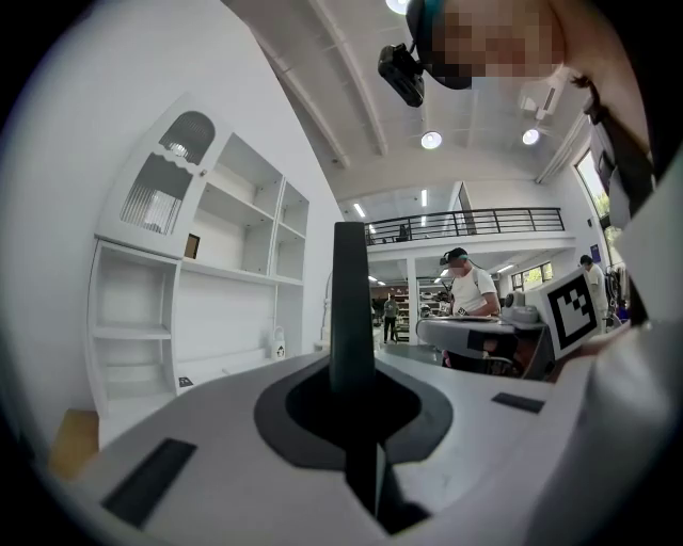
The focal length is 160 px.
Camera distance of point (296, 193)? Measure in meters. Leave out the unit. 1.03
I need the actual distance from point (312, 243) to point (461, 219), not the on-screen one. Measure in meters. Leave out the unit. 4.68
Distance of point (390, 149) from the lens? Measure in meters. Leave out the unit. 4.54
